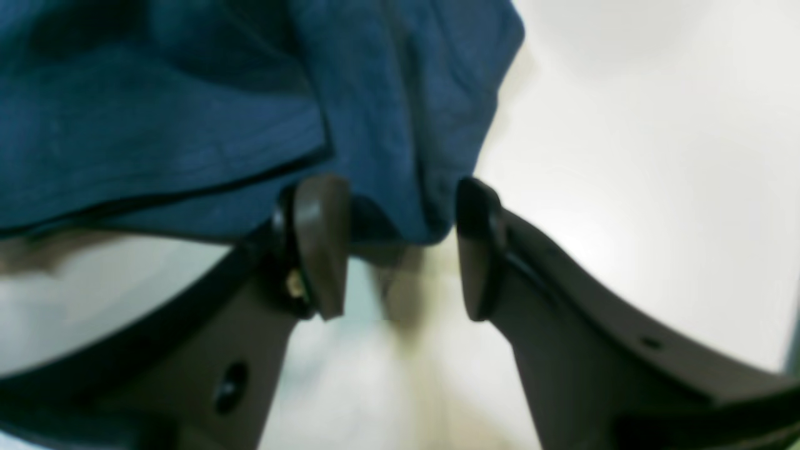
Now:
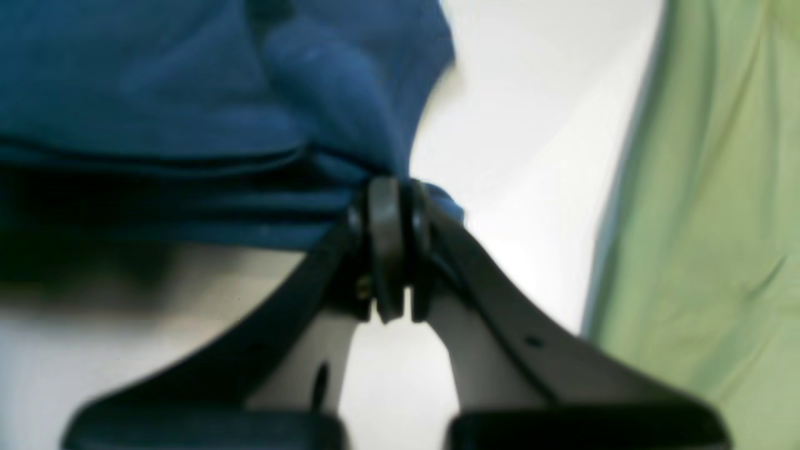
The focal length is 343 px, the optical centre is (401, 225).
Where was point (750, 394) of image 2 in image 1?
out of view
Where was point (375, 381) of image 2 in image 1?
[473, 342]
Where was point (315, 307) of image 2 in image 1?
on the gripper
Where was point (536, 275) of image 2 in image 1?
[741, 172]
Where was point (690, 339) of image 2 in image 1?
out of view
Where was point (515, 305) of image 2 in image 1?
on the gripper
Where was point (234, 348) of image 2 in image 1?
on the gripper
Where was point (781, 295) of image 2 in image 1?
out of view
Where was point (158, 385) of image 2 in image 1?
on the gripper
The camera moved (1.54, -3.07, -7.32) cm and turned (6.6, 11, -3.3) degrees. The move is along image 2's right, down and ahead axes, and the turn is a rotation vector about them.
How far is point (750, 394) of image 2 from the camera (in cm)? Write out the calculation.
Match in image 1: out of view, so can't triangulate
Depth ≈ 25.2 cm
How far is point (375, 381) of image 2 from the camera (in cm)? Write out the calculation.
Match in image 1: (473, 342)
Lens distortion: small
Corrected for the turn = (473, 342) rotated by (-6.6, -11, 3.3) degrees = (400, 388)
Parallax in x = 400 - 375 = 25 px
Pixels from centre = 400 - 401 = -1 px
Depth = (focal length · move right - pixels from centre · move ahead) / parallax = (343 · 1.54 - (-1) · (-7.32)) / 25 = (528.22 - 7.32) / 25 = 520.9 / 25 = 20.8 cm
